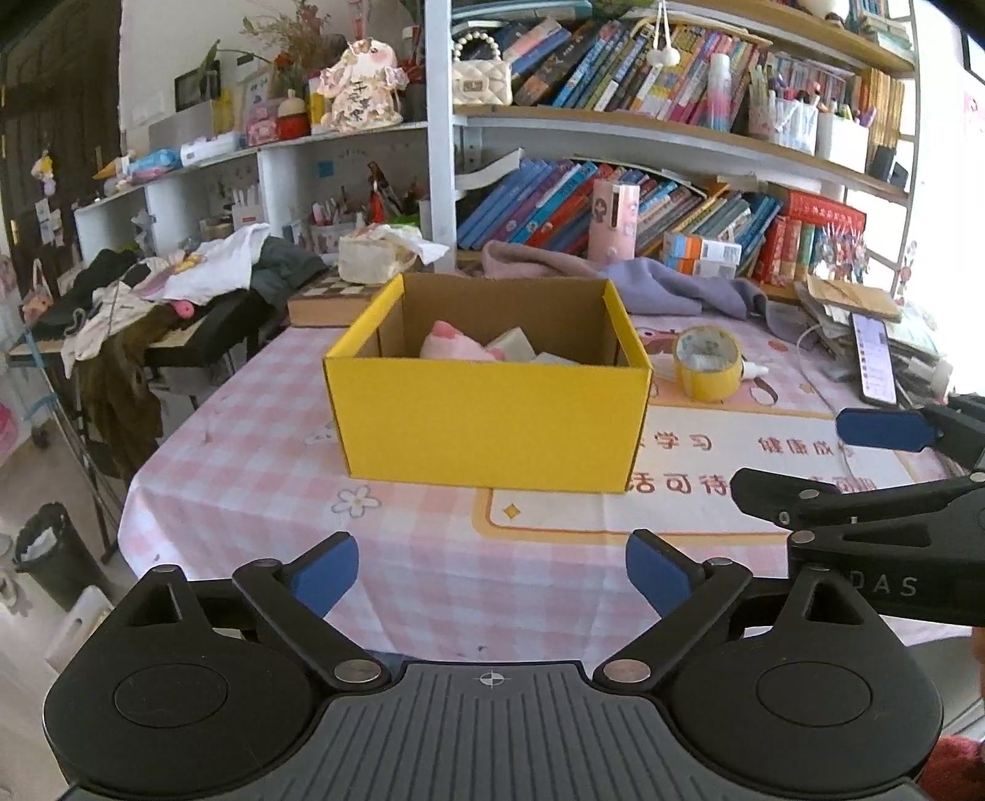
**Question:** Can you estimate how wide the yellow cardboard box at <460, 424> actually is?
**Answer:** ~231 mm

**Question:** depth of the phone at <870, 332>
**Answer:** ~524 mm

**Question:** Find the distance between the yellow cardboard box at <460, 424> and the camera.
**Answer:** ~336 mm

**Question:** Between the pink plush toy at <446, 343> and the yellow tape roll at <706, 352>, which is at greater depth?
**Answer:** The yellow tape roll

